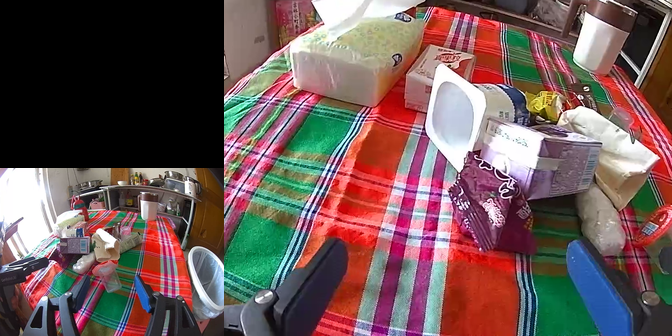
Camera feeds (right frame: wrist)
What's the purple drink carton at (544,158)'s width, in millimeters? 38 mm.
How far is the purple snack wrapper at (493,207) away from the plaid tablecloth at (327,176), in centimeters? 11.4 cm.
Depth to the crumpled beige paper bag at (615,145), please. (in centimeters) 19.7 cm.
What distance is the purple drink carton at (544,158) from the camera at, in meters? 0.143 m.
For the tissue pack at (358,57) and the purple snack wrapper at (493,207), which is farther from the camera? The tissue pack.
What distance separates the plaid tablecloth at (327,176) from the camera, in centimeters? 17.2 cm.
